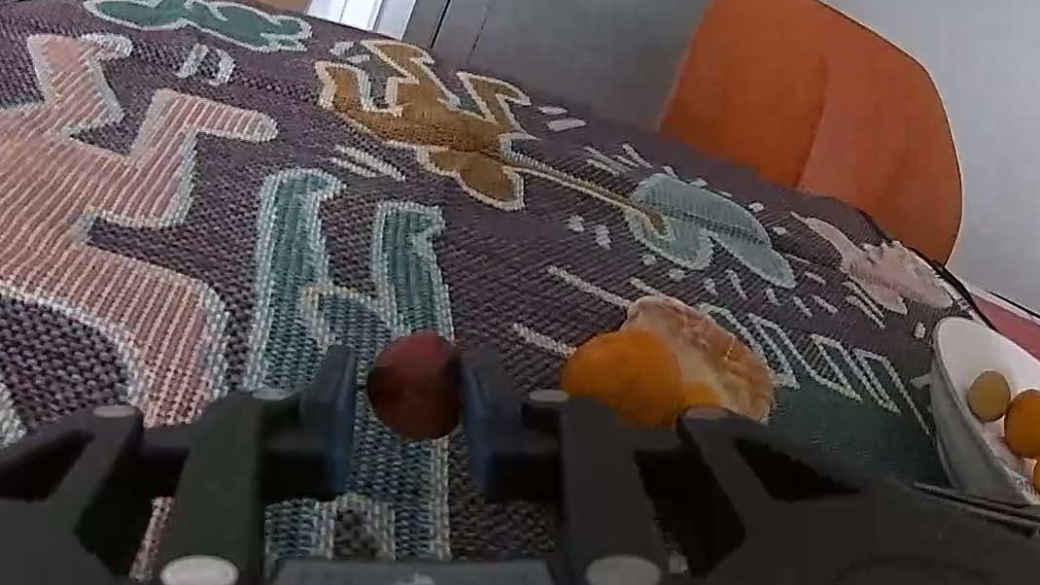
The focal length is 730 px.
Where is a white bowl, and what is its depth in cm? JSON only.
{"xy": [956, 419], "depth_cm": 23.2}
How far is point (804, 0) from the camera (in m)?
0.760
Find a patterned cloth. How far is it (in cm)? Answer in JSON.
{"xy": [33, 205], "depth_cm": 20.9}
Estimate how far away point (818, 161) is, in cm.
78.5
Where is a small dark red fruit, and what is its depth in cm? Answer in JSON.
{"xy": [414, 385], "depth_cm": 13.8}
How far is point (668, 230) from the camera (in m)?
0.364
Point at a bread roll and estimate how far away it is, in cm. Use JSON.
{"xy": [709, 356], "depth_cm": 24.9}
